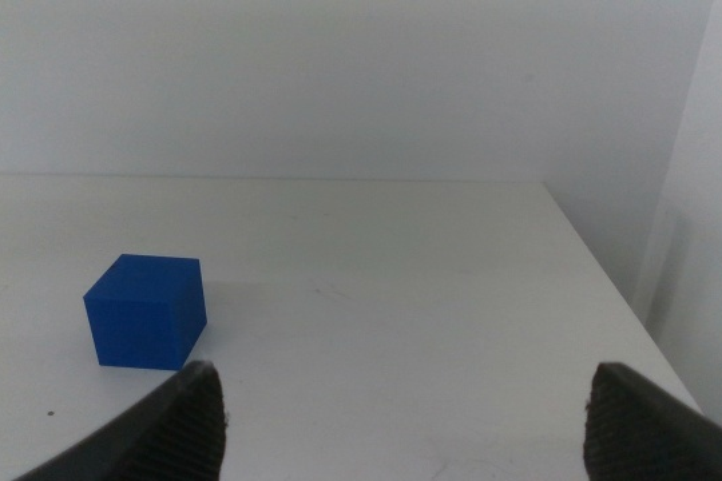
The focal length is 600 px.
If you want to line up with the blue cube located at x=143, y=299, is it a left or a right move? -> Left
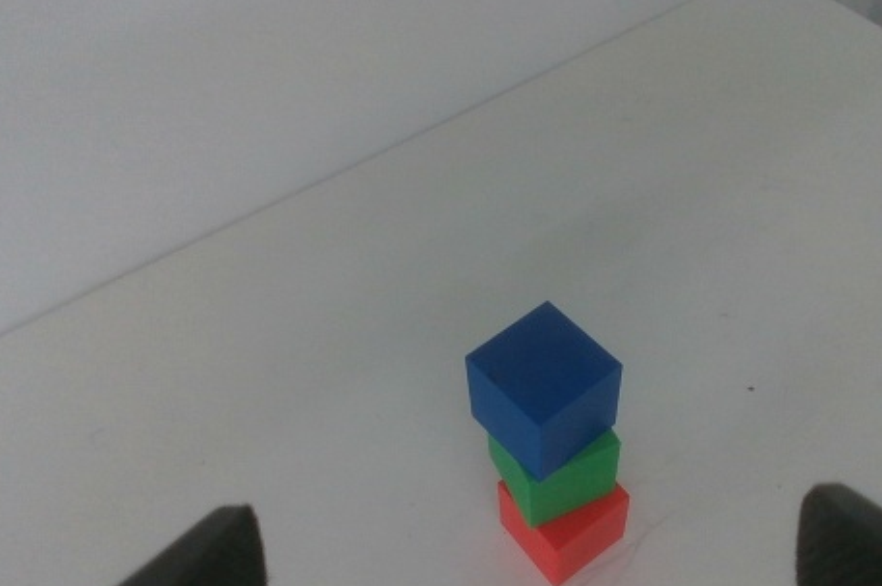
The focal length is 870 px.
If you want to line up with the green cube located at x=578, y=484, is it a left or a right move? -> Right
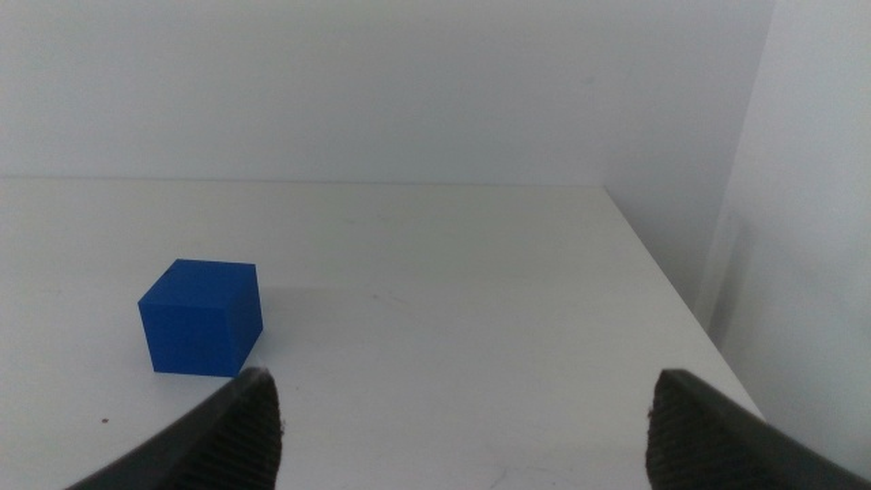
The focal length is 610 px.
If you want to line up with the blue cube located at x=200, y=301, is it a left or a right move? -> Left
